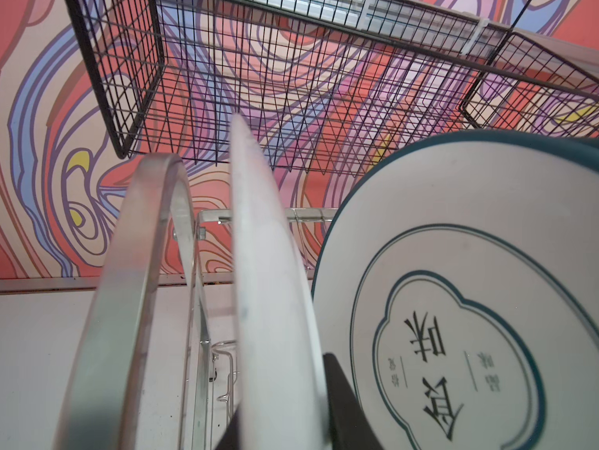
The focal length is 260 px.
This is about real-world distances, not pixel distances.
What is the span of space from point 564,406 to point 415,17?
309 mm

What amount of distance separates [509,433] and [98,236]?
54.4 centimetres

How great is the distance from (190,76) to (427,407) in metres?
0.360

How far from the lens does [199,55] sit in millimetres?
295

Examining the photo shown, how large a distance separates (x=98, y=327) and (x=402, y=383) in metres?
0.146

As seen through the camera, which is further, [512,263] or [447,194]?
[447,194]

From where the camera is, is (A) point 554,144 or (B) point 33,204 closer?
(A) point 554,144

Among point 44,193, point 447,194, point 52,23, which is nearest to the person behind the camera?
point 447,194

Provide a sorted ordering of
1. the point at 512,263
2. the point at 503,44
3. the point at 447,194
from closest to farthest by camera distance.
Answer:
the point at 512,263, the point at 447,194, the point at 503,44

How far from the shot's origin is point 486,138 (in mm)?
101

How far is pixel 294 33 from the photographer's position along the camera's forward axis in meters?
0.296

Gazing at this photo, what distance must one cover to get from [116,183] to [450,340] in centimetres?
44.2

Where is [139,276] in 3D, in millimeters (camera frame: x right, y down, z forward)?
(-45, 13, 73)

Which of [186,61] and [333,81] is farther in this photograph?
[333,81]

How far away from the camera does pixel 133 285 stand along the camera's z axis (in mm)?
71

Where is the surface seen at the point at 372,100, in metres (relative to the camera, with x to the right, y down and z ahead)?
(0.102, -0.162, 0.365)

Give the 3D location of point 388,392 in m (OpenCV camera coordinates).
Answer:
(0.051, 0.091, 0.154)

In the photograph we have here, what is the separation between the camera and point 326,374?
3.21 inches

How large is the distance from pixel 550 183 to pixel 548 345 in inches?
2.05

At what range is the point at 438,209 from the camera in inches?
5.18

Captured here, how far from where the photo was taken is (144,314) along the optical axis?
0.069 meters

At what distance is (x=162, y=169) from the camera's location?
103 mm

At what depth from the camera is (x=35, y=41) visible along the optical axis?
0.261 m
